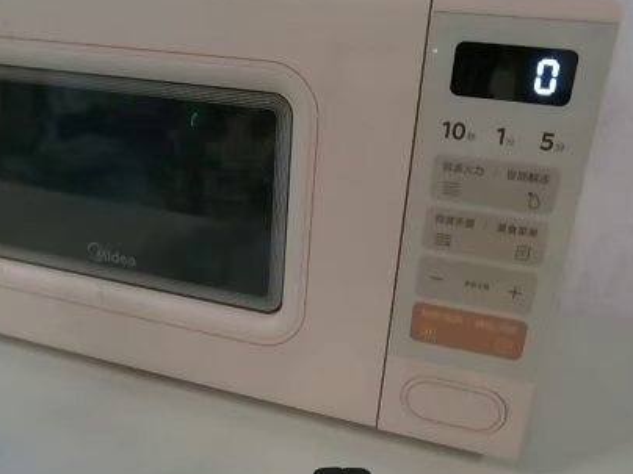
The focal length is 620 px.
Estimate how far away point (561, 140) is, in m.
0.275
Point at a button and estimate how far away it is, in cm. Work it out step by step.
Position in the image: (456, 402)
Edges: (401, 393), (506, 415)
Size in the image = √((506 - 401)² + (415 - 393)²) = 107 px
True size ≈ 5.7 cm
Depth = focal length · true size / size in the image = 620 · 5.7 / 107 = 33.0 cm
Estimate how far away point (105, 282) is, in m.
0.389
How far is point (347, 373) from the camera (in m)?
0.352
